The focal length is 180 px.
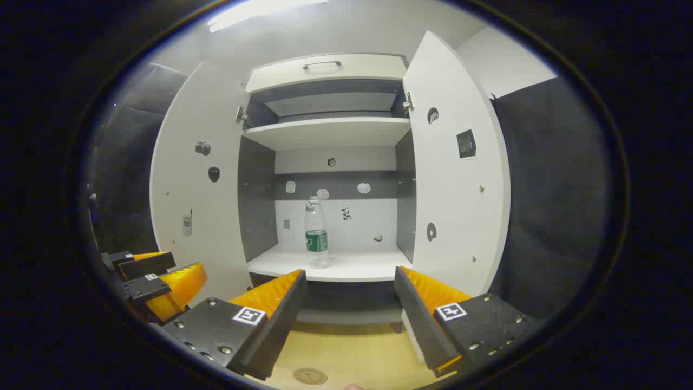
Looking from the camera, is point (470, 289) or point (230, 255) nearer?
point (470, 289)

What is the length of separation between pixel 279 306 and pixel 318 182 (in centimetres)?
61.4

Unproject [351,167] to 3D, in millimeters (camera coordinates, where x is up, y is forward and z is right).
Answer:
(143, 666, 16)

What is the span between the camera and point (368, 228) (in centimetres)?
67.6

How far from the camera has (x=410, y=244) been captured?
494 millimetres

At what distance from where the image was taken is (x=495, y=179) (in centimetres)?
14.1

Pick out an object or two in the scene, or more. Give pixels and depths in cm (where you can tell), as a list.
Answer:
- round brown coaster (309, 376)
- bottle (316, 233): 48.3 cm

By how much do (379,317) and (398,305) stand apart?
0.096 meters

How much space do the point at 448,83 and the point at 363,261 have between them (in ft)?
1.778

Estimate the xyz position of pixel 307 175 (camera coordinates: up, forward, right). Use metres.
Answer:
(0.110, 0.673, -0.159)

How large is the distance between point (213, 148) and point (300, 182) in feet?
1.353

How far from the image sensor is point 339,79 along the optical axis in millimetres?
391

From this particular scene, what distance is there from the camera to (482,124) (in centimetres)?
14.4

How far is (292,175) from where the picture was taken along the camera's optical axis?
0.676 meters

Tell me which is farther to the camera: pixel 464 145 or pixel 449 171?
pixel 449 171

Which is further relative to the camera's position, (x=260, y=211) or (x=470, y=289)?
(x=260, y=211)

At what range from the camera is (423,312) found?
0.234 ft

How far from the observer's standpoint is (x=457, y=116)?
0.640 feet
